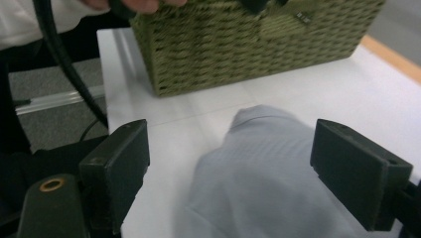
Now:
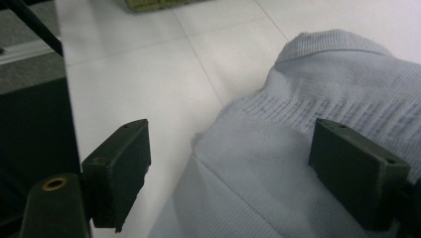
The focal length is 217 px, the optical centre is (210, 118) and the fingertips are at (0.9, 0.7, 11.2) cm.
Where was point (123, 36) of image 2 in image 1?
[150, 114]
